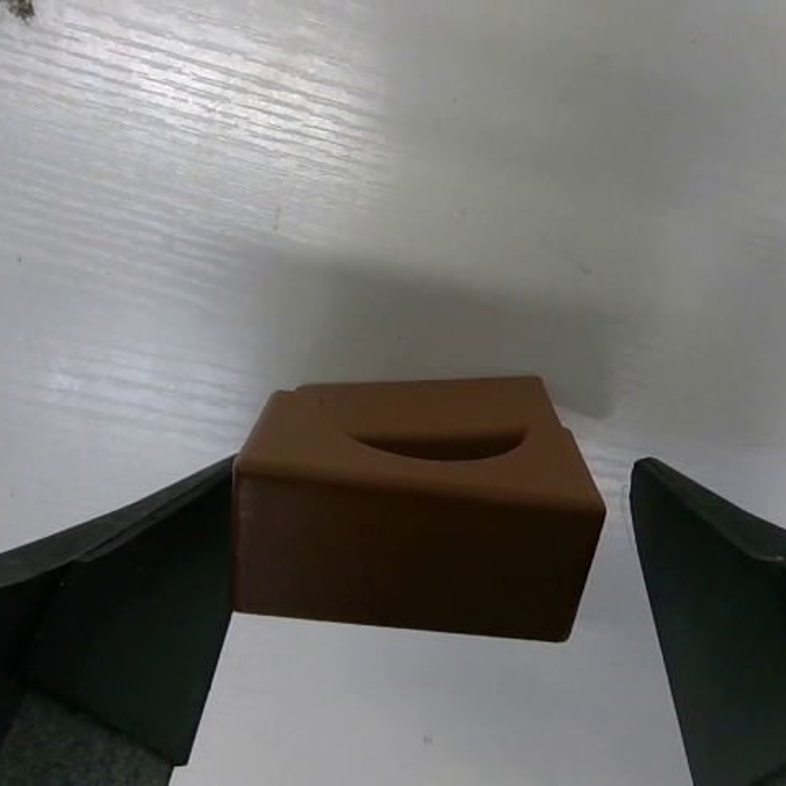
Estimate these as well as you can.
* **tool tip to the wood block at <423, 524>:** 42 millimeters
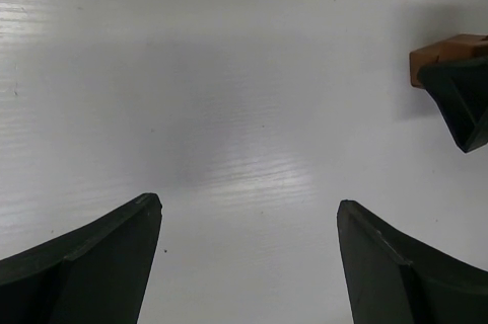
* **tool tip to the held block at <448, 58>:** 230 millimeters
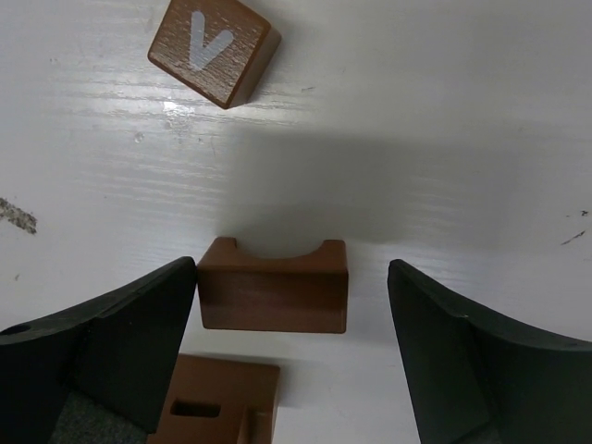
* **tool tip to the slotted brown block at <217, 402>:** 75 millimeters
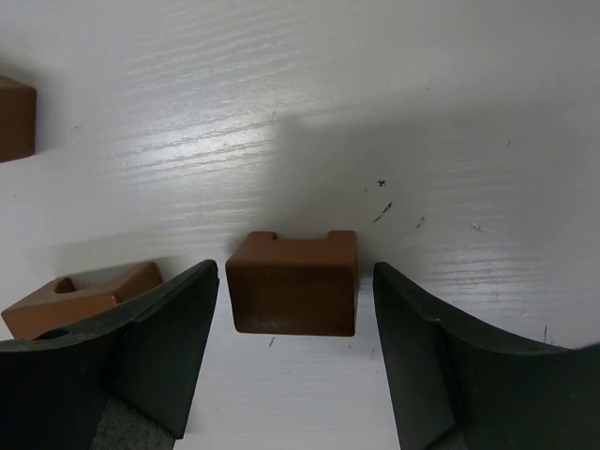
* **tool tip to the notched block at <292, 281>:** 28 millimeters
